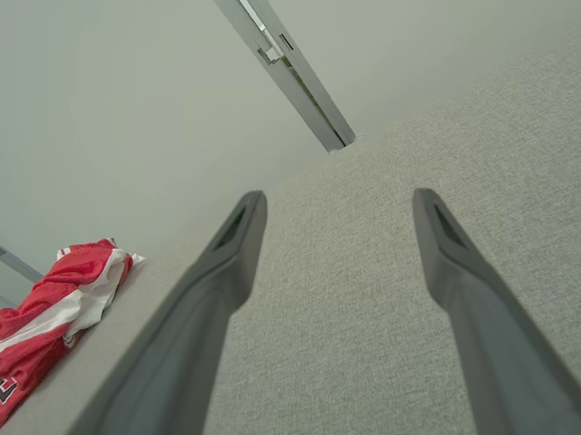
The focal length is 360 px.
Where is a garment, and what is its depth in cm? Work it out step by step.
Location: (34, 332)
Endpoints: (17, 308), (66, 353)
Apparent size = √((66 − 17)² + (353 − 308)²) = 67 px
True size ≈ 8.9 cm
Depth = focal length × true size ÷ apparent size = 360 × 8.9 ÷ 67 = 47.8 cm
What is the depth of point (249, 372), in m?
0.267
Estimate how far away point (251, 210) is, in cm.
9.8
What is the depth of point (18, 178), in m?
0.890
